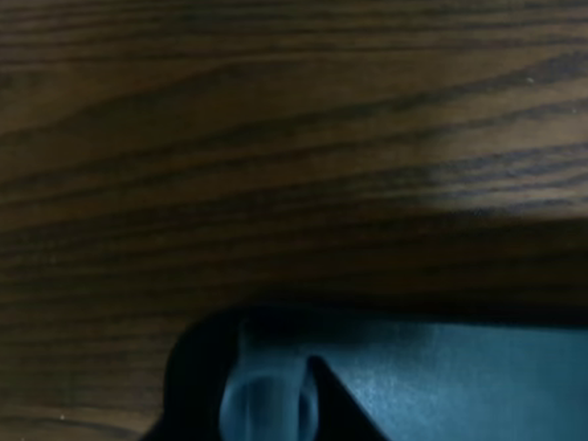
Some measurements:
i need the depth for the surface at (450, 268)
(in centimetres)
Roughly 13.9 centimetres from the viewpoint.

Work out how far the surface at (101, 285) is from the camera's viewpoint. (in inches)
The camera is 5.8 inches from the surface at (101, 285).

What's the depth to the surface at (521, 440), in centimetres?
14.2 centimetres from the camera.

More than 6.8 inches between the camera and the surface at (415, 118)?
no

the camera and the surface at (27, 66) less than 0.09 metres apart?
no

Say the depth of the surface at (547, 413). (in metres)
Looks like 0.141 metres.

